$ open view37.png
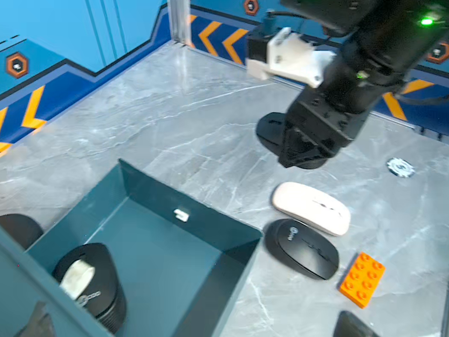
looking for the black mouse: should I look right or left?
Right
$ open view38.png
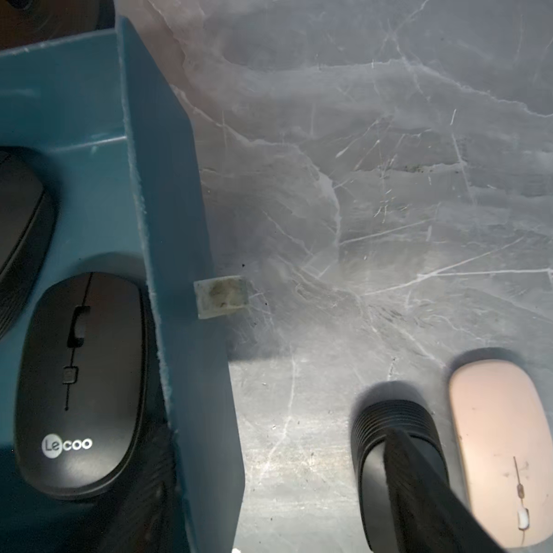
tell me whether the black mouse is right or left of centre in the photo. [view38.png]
Left
